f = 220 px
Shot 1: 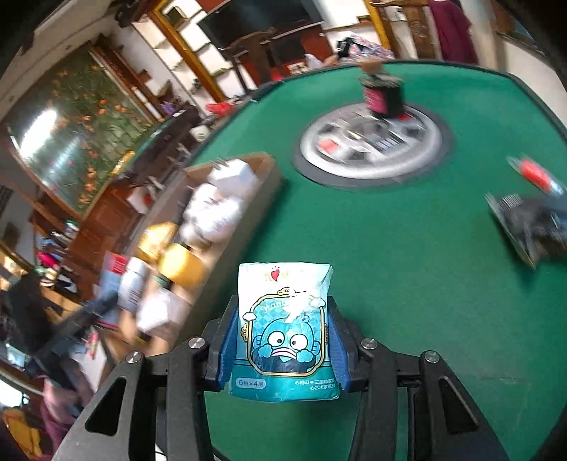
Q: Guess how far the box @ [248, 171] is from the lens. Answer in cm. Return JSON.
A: {"estimate_cm": 24.5}
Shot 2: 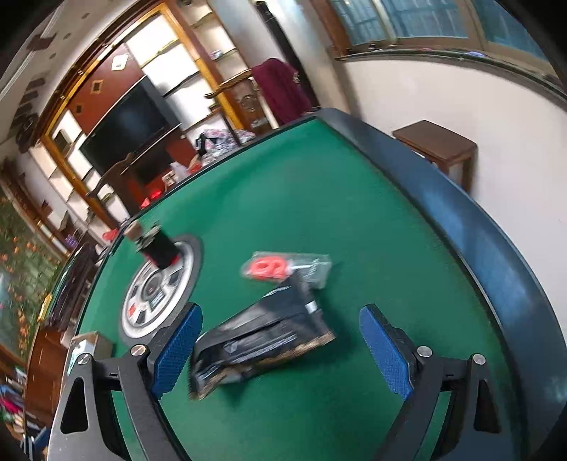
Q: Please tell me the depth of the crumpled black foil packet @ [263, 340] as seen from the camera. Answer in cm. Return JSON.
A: {"estimate_cm": 14.8}
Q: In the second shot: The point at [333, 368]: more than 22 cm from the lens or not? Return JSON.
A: {"estimate": false}
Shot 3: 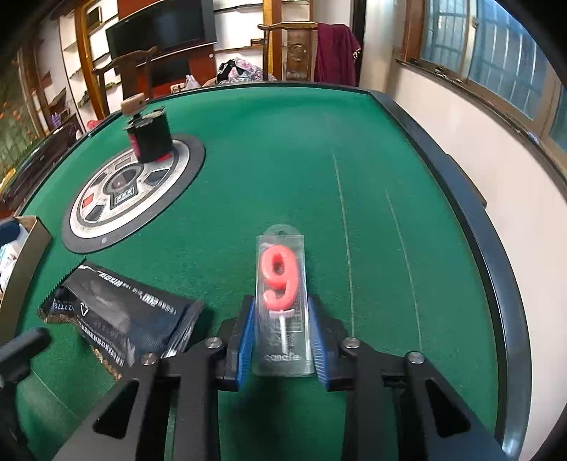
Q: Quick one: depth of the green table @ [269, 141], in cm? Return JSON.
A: {"estimate_cm": 25.2}
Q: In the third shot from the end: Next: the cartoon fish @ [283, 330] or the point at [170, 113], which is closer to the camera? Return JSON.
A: {"estimate": "cartoon fish @ [283, 330]"}
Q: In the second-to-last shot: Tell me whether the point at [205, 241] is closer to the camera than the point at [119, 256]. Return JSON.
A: {"estimate": true}
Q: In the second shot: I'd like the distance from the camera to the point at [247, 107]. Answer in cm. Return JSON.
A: {"estimate_cm": 102.7}
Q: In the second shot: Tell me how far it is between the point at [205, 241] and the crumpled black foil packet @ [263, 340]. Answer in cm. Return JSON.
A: {"estimate_cm": 23.3}
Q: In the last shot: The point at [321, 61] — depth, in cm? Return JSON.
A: {"estimate_cm": 76.7}
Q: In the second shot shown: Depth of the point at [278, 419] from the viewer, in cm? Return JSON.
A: {"estimate_cm": 12.9}
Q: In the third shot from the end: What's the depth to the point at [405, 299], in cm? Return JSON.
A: {"estimate_cm": 13.3}
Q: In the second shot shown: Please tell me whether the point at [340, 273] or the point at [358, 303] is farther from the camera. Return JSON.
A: {"estimate": "point at [340, 273]"}
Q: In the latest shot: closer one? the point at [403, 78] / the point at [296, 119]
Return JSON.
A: {"estimate": "point at [296, 119]"}
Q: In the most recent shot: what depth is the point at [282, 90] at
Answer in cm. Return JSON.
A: {"estimate_cm": 41.3}
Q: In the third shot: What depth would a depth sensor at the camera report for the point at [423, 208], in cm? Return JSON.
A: {"estimate_cm": 18.2}
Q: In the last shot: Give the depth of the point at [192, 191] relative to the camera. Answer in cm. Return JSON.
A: {"estimate_cm": 19.9}
